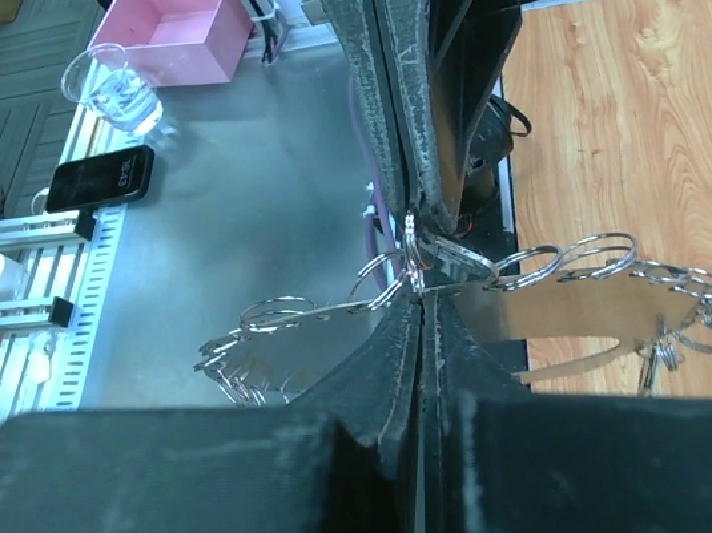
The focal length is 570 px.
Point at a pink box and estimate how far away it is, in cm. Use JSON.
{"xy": [176, 17], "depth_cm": 83.1}
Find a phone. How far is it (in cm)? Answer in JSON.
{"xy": [105, 180], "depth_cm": 71.1}
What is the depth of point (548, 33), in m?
0.674
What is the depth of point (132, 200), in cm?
69.7
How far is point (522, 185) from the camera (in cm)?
59.5
